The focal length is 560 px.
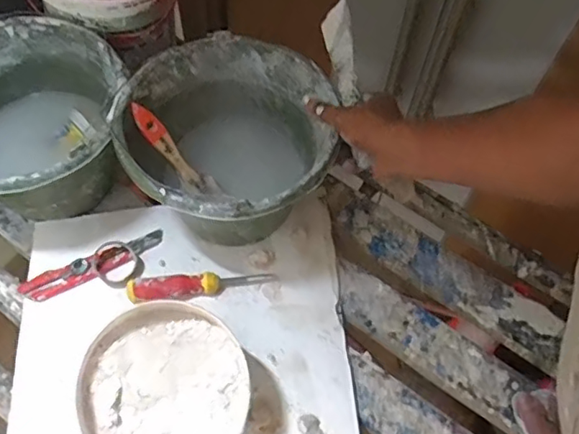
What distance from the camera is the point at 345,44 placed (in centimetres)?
63.6

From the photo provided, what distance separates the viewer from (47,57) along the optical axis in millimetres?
724

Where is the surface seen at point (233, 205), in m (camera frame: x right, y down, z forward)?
(-0.056, -0.011, 0.563)

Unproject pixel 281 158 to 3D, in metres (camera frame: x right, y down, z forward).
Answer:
(-0.011, -0.078, 0.755)

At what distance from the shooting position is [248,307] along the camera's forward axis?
693 millimetres

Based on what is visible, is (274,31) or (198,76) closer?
(198,76)

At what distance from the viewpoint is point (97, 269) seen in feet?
2.286

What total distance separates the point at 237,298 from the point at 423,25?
37.91 inches

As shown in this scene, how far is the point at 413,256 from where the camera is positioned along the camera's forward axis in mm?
742

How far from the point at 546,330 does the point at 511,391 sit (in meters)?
0.096

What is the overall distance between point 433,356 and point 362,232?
7.20 inches

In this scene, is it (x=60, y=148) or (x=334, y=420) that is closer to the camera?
(x=334, y=420)

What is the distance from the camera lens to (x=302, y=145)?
74.1 centimetres

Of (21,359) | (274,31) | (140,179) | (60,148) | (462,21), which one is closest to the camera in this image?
(140,179)

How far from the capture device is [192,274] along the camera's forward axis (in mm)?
699

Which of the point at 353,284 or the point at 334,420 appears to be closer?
the point at 334,420

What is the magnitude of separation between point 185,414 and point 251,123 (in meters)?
0.369

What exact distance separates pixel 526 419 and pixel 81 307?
530 mm

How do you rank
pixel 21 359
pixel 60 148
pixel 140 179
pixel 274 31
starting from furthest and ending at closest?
pixel 274 31
pixel 60 148
pixel 21 359
pixel 140 179

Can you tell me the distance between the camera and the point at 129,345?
588 millimetres

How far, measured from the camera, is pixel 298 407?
642mm

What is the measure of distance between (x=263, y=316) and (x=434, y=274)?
0.230 metres

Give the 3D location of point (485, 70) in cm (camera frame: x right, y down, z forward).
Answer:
(48.2, -36.0, 138.9)
